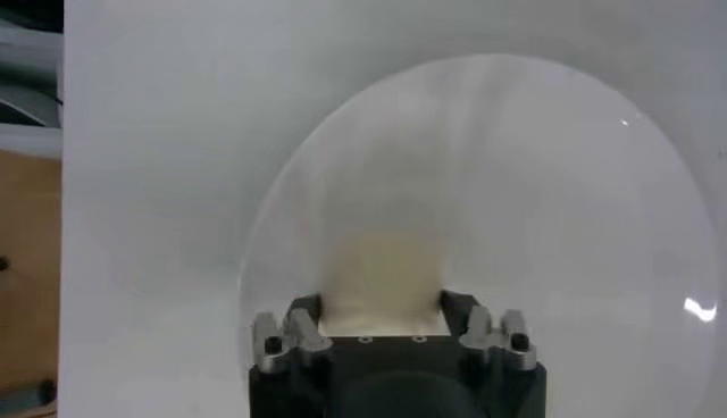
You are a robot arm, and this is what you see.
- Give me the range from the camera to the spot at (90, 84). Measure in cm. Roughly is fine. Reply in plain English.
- Its depth is about 22 centimetres.
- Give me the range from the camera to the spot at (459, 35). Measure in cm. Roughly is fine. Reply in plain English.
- Its depth is about 24 centimetres.
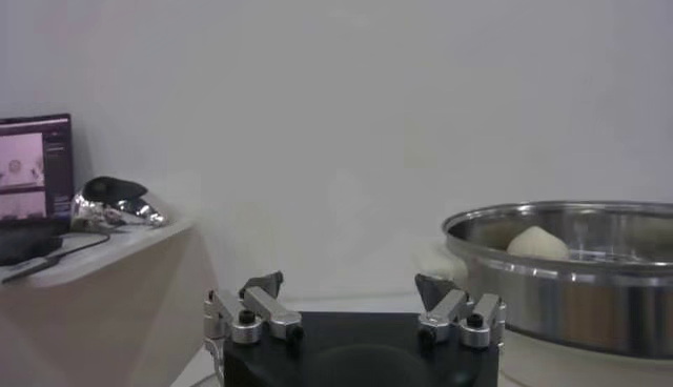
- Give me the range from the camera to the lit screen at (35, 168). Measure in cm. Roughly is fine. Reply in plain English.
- Its depth is about 80 centimetres.
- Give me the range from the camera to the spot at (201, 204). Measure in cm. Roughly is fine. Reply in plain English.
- Its depth is about 80 centimetres.
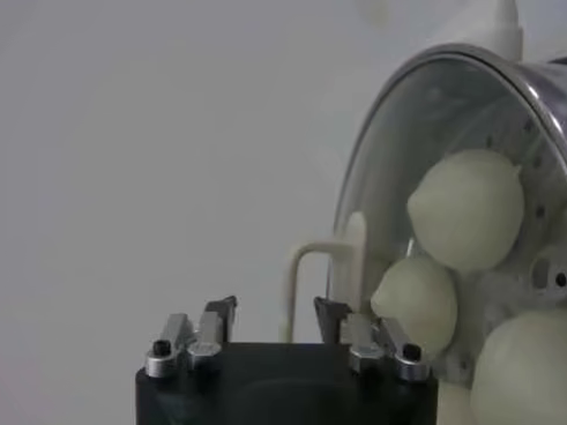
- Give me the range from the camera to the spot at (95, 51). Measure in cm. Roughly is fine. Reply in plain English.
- Its depth is about 52 centimetres.
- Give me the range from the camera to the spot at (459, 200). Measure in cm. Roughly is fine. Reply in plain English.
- Its depth is about 23 centimetres.
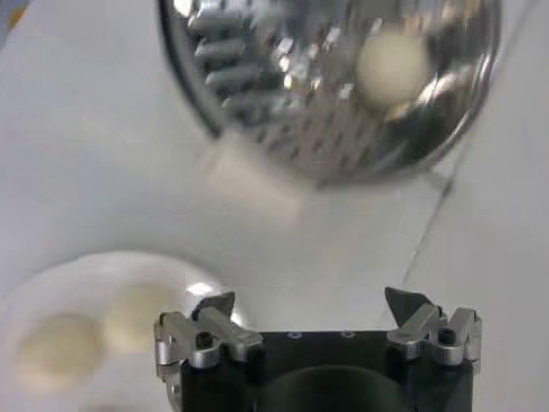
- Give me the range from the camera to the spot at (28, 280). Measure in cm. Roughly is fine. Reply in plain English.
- Its depth is about 41 centimetres.
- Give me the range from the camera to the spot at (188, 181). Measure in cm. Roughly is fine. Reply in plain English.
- Its depth is about 45 centimetres.
